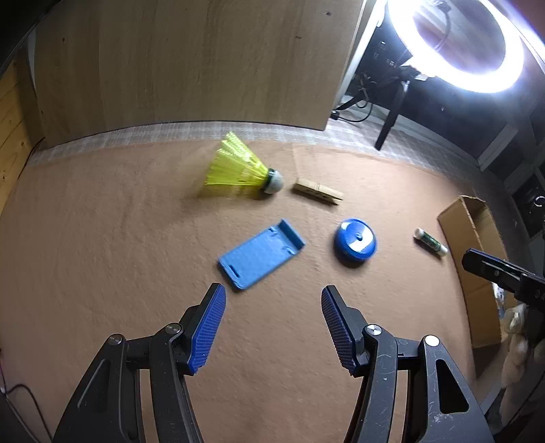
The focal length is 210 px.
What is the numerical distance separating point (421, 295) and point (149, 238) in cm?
32.5

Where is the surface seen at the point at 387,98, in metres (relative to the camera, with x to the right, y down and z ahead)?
(0.302, -0.352, 0.411)

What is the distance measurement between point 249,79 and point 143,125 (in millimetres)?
183

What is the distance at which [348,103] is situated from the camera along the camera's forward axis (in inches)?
14.66

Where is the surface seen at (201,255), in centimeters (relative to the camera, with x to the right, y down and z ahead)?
(-6.7, 2.2, 18.6)

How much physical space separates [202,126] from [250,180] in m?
0.15

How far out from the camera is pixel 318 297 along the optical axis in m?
0.19

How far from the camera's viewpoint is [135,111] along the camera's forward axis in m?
0.24

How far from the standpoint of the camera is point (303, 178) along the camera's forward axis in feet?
0.79

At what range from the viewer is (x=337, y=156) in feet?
0.98

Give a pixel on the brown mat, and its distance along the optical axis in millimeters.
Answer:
(102, 255), 160 millimeters

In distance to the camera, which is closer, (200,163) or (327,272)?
(327,272)

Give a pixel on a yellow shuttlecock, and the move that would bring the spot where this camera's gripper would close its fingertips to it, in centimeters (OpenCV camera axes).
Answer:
(238, 170), offset (-3.5, -9.5, 6.8)

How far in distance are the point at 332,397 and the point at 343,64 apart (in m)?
0.42

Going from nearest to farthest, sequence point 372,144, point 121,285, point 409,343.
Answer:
point 409,343 < point 121,285 < point 372,144

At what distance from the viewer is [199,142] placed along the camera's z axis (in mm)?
255

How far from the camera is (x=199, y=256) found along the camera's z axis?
0.18 m

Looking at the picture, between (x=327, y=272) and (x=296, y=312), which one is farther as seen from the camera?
(x=327, y=272)

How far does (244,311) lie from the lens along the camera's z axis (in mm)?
170
